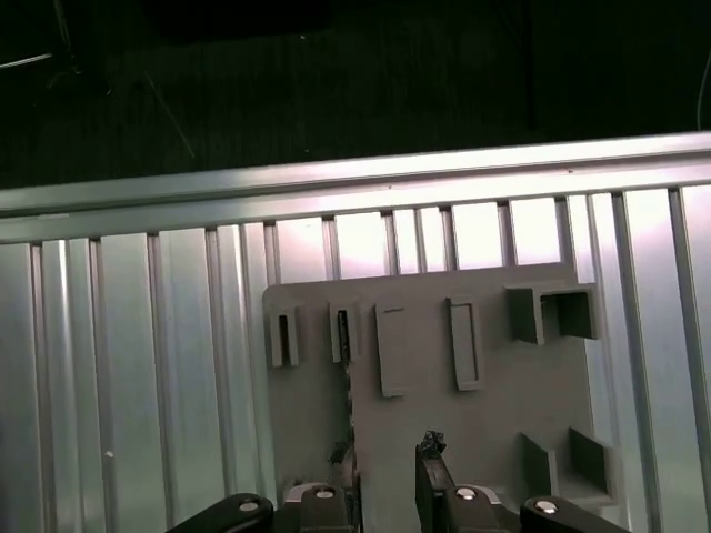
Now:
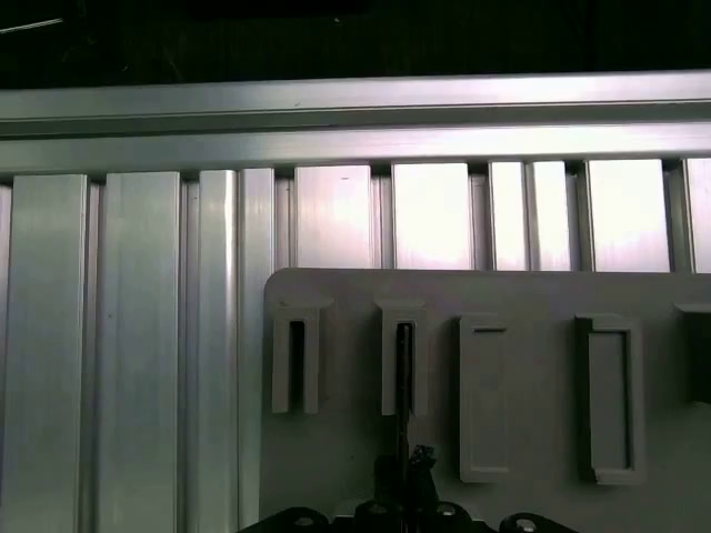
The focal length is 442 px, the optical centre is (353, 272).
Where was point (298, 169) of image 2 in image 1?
[277, 222]
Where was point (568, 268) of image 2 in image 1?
[443, 269]
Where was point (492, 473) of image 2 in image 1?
[401, 390]
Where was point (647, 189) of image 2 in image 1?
[487, 219]
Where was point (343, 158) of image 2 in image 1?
[305, 213]
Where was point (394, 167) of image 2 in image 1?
[336, 217]
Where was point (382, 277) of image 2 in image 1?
[331, 285]
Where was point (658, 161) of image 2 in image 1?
[494, 203]
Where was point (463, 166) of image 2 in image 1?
[377, 213]
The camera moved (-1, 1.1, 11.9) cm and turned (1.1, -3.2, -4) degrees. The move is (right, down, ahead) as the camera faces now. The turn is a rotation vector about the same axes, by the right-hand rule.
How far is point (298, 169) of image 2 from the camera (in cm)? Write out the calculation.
Same point in image 1: (277, 222)
Lens distortion: small
Without the rotation = (277, 222) rotated by (-1.1, 3.2, 4) degrees = (306, 227)
Shift in y = 227 - 169 = 58 px
Pixels from centre = 227 - 272 = -45 px
Depth = (focal length × move down - pixels from centre × move ahead) / shift = (442 × 1.1 - (-45) × 11.9) / 58 = (486.2 - (-535.5)) / 58 = 1021.7 / 58 = 17.6 cm
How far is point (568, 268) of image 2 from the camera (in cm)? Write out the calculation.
Same point in image 1: (443, 269)
Lens distortion: small
Without the rotation = (443, 269) rotated by (-1.1, 3.2, 4) degrees = (469, 285)
Shift in x = 469 - 568 = -99 px
Pixels from centre = 469 - 353 = 116 px
Depth = (focal length × move right - pixels from centre × move ahead) / shift = (442 × (-1) - 116 × 11.9) / (-99) = (-442 - 1380.4) / (-99) = -1822.4 / (-99) = 18.4 cm
